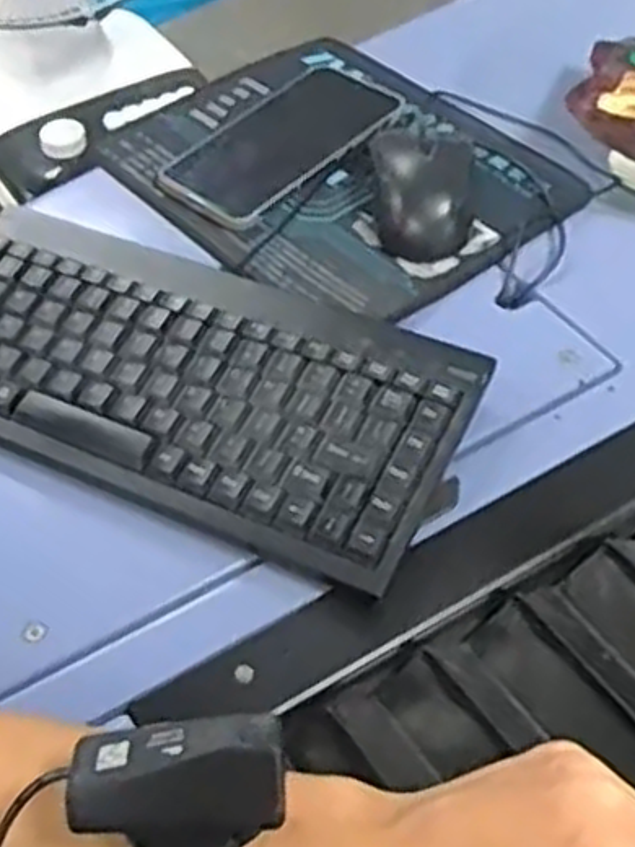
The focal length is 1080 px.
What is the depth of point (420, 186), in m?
0.621
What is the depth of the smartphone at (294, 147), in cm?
69.3
